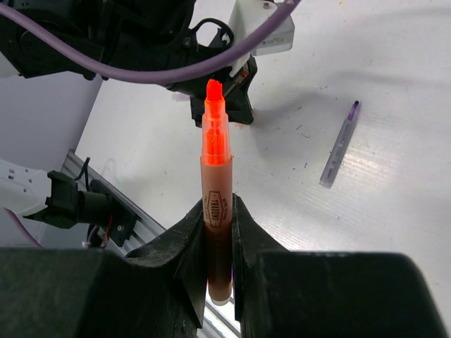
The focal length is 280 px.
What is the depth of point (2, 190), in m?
0.39
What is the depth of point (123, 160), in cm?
59.7
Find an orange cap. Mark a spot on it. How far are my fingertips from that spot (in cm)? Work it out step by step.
Where the fingertips would meet: pixel (220, 202), depth: about 14.9 cm
Orange cap: pixel (216, 154), depth: about 8.8 cm
Ahead = object depth - fingertip depth = 8.8 - 14.9 = -6.1 cm
Right of the fingertips: about 0.1 cm
Down from the fingertips: about -2.3 cm
Distance = sqrt(ahead^2 + right^2 + down^2) = sqrt((-6.1)^2 + 0.1^2 + (-2.3)^2) = 6.5 cm
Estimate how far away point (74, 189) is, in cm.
50.4
